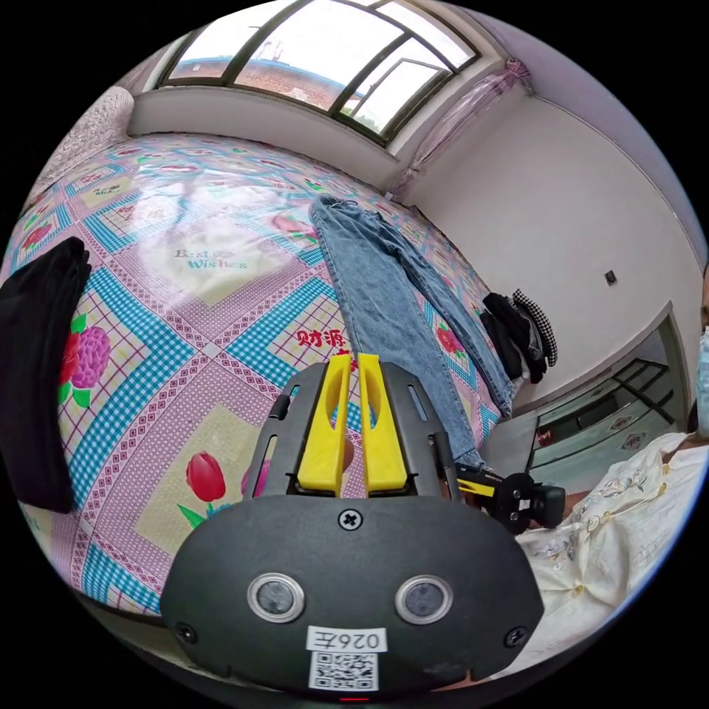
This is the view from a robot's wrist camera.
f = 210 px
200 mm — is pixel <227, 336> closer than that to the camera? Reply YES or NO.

NO.

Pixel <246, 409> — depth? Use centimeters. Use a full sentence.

Pixel <246, 409> lies at roughly 21.6 cm from the camera.

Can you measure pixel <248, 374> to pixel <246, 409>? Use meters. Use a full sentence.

Pixel <246, 409> lies at a distance from pixel <248, 374> of about 0.045 m.

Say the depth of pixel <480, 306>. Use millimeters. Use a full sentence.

From the lens, pixel <480, 306> is about 1148 mm away.

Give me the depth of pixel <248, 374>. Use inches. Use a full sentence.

Along the camera's viewing axis, pixel <248, 374> is 9.4 in out.

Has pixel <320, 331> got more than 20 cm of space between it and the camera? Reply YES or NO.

YES.

